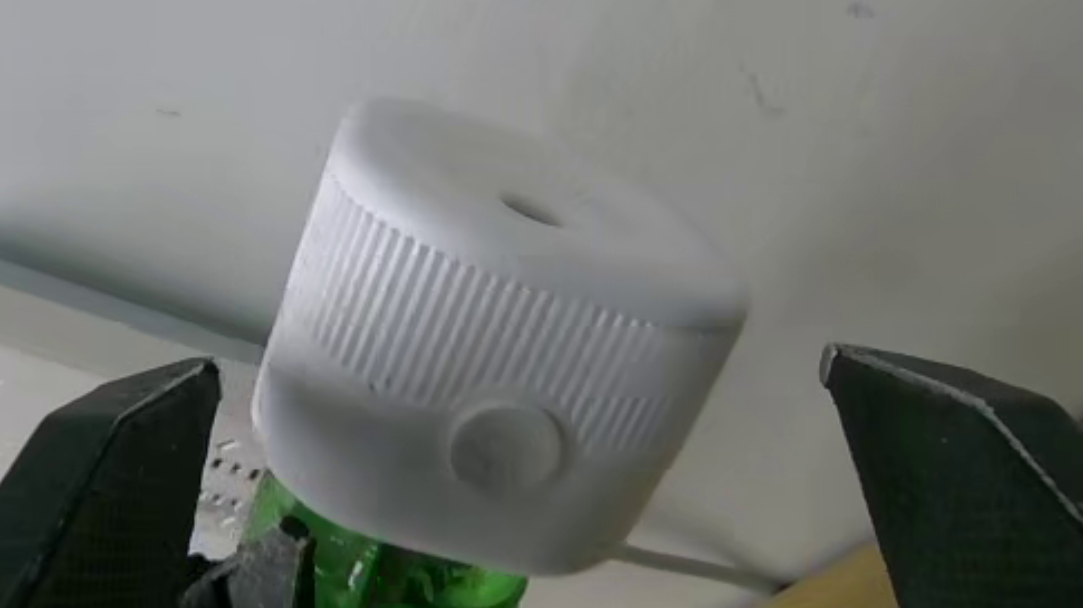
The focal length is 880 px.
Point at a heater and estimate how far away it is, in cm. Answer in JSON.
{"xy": [503, 345], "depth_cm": 8.7}
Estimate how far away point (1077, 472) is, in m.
0.07
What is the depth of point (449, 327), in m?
0.09
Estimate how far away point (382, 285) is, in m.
0.09
